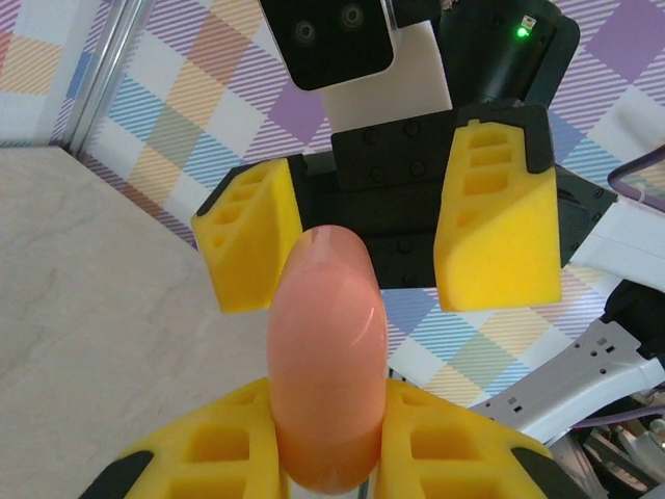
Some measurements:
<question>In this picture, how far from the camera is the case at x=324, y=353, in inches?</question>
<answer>approx. 2.4 in</answer>
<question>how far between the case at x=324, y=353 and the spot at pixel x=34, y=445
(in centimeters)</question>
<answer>approx. 39.1 cm</answer>
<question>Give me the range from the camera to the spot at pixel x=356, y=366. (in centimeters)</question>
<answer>approx. 6.2 cm</answer>
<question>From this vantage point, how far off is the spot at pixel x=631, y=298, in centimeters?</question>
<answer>approx. 39.4 cm</answer>
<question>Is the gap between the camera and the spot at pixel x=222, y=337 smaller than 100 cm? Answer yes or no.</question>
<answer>yes</answer>
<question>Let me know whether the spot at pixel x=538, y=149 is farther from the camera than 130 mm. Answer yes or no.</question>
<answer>no</answer>
